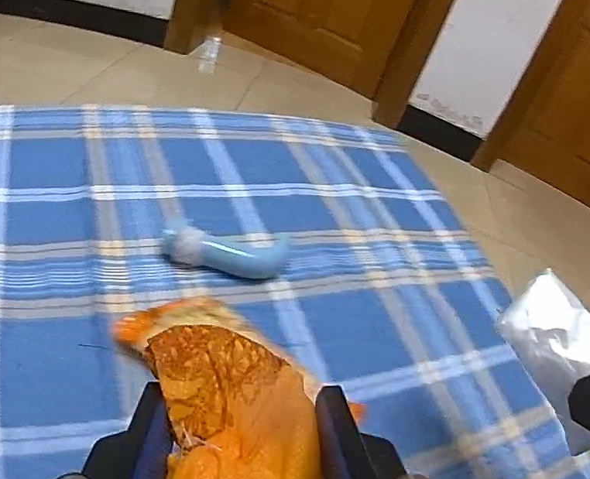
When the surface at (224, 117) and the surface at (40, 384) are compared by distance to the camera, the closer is the surface at (40, 384).
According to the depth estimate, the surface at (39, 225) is 23.6 cm from the camera.
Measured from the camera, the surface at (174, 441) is 10.3 cm away.
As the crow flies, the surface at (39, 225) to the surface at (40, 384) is 10.0 cm.
